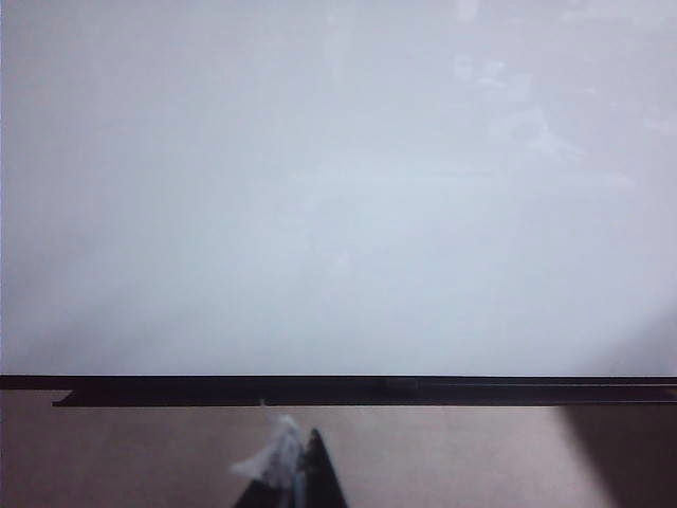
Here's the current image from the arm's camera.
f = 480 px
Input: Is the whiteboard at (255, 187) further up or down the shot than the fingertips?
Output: up
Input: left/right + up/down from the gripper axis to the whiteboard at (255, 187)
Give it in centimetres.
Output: 7.0 cm to the left / 6.5 cm down
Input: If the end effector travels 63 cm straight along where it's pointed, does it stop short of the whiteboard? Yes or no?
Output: no
